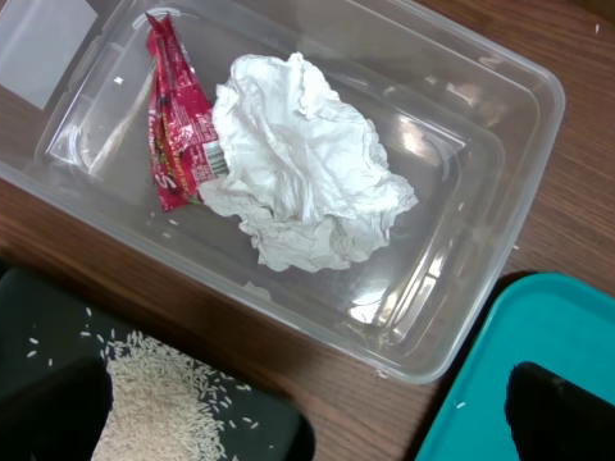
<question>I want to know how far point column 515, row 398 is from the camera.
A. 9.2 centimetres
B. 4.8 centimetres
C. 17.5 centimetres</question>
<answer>A. 9.2 centimetres</answer>
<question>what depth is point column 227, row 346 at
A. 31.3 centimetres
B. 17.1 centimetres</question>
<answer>A. 31.3 centimetres</answer>
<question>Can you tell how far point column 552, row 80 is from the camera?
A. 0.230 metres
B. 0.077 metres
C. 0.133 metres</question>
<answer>A. 0.230 metres</answer>
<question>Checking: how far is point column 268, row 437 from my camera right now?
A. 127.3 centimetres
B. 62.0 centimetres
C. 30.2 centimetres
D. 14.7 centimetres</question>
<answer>C. 30.2 centimetres</answer>
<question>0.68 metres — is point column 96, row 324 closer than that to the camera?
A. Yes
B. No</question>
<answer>A. Yes</answer>
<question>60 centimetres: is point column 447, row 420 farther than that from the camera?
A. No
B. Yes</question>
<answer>A. No</answer>
